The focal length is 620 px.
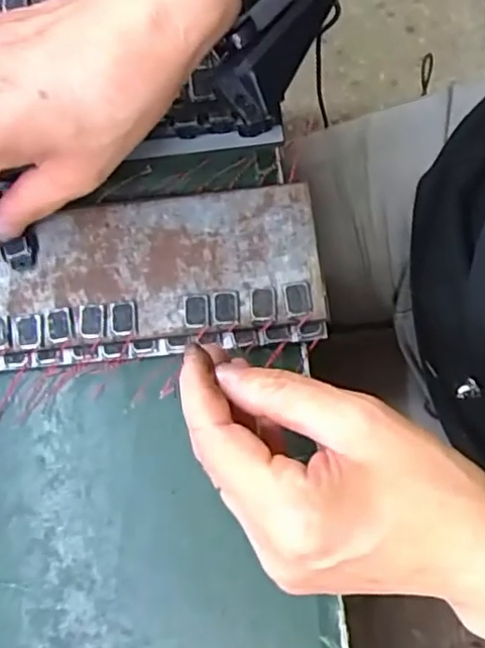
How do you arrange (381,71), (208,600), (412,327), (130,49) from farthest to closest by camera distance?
(381,71) → (412,327) → (208,600) → (130,49)

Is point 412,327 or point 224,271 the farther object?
point 412,327

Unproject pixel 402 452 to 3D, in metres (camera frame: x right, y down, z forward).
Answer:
(0.056, 0.045, 0.220)

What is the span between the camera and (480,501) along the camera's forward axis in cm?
21.6

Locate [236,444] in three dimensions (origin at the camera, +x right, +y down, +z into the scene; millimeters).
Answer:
(-2, 42, 219)

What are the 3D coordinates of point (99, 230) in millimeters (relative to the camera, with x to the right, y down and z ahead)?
(-73, -48, 315)

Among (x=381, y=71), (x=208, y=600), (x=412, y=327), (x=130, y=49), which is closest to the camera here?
(x=130, y=49)

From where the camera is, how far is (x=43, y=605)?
0.30 m

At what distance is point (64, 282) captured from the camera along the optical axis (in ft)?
1.02

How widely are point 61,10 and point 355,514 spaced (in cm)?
21.8

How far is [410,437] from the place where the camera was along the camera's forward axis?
22.3cm

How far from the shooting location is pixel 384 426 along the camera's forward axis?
0.735 ft

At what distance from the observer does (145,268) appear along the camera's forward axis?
0.31 meters

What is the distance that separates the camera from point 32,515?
303 mm

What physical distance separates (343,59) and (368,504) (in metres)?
1.05

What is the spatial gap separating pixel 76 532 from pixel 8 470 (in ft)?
0.15

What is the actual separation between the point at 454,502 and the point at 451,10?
1127 mm

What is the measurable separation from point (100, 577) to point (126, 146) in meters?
0.20

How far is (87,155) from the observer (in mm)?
253

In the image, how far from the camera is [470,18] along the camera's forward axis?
43.42 inches

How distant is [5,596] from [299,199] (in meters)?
0.24

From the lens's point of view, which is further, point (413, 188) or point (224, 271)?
point (413, 188)

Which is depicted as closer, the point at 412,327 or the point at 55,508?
the point at 55,508
